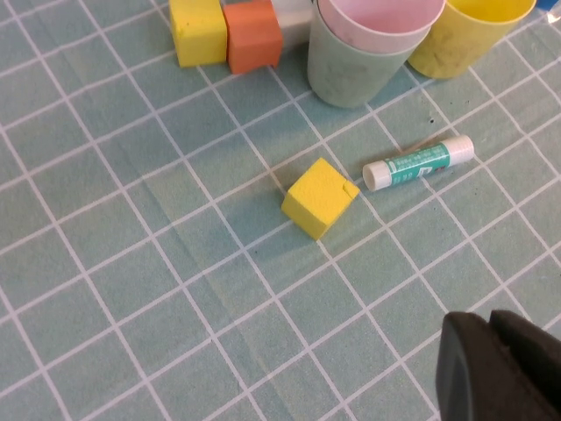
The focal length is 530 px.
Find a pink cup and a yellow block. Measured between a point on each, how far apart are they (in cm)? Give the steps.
Pink cup: pixel (353, 26), depth ≈ 31.8 cm
Yellow block: pixel (322, 193), depth ≈ 35.0 cm
Difference in the image plane ≈ 9.9 cm
Depth difference = 35.0 − 31.8 = 3.2 cm
Straight-line distance = √(difference in the image plane² + depth difference²) = √(9.9² + 3.2²) = 10.4 cm
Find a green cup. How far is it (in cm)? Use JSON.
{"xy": [347, 76], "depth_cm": 36.4}
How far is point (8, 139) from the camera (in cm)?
37.1
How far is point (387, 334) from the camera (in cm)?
36.2
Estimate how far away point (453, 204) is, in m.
0.402
